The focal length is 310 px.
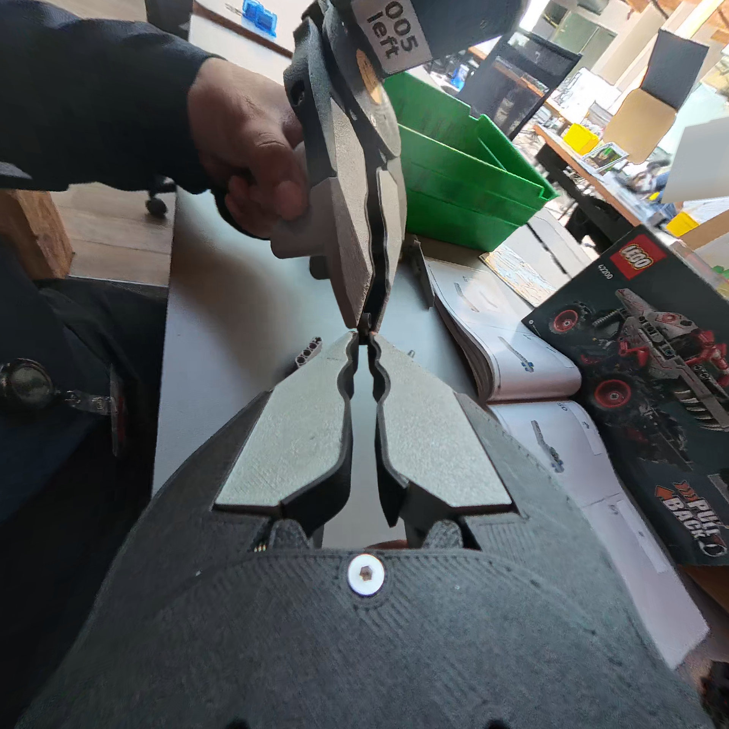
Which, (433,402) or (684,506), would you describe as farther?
(684,506)

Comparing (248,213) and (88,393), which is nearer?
(248,213)

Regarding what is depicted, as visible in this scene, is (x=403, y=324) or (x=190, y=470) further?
(x=403, y=324)

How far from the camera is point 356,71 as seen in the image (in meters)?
0.158

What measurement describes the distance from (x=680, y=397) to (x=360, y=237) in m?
0.298

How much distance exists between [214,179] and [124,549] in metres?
0.214

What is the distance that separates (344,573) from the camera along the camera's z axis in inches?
1.97

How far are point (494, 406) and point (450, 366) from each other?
0.051 meters

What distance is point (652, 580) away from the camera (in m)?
0.235

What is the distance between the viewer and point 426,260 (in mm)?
347

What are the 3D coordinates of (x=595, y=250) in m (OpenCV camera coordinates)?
(1.346, -0.664, 1.779)

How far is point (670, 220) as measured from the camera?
4.910 feet

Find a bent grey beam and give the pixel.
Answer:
(310, 349)

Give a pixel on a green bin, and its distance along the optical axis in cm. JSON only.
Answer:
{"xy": [453, 169], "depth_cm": 31.3}

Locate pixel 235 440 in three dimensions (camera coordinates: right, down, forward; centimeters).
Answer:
(-3.3, 2.0, 7.9)

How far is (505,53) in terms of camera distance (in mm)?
1345

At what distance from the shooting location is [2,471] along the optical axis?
0.156 metres

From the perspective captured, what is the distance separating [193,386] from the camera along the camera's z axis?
17.7 cm

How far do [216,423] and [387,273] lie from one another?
0.410 feet
